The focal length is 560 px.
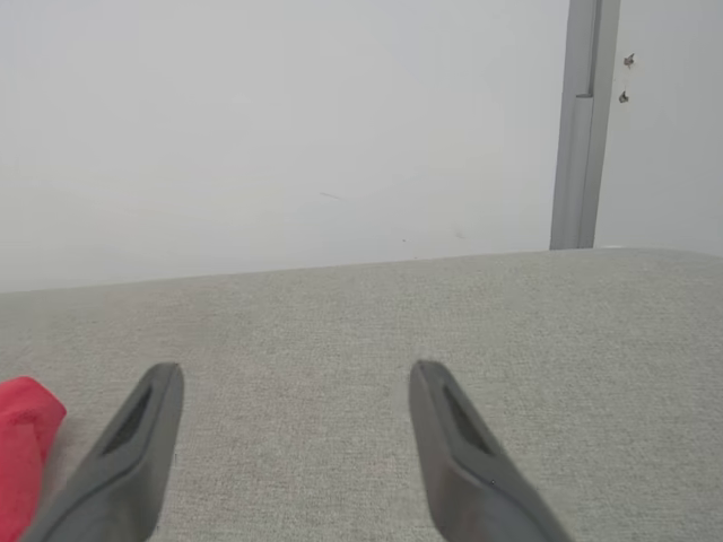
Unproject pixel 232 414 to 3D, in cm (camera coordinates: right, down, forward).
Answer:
(-7.5, 8.4, 31.6)

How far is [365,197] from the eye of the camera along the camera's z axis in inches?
26.24

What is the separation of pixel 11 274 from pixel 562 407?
0.665 metres

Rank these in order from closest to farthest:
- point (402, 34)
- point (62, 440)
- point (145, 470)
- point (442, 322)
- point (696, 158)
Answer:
point (145, 470), point (62, 440), point (442, 322), point (402, 34), point (696, 158)

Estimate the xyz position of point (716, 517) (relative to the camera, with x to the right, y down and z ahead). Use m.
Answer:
(0.150, 0.105, 0.254)

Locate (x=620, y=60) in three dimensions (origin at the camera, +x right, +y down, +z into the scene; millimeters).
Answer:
(301, -247, 703)

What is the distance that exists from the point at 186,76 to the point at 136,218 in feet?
0.602

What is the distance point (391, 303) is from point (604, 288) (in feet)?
0.508

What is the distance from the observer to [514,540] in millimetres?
72

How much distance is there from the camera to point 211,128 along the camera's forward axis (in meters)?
0.615

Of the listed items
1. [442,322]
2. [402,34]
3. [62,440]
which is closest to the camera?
[62,440]

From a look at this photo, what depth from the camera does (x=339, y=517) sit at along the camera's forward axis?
0.839ft

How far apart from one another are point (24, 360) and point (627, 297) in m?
0.438

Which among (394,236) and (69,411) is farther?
(394,236)

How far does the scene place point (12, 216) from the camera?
0.636m

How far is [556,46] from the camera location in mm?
614

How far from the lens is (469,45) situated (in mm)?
603

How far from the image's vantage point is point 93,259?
26.40 inches

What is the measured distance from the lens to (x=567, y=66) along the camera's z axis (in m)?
0.624

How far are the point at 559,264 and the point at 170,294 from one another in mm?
321

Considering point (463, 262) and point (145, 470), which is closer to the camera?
point (145, 470)

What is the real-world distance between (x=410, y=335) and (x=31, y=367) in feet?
0.887
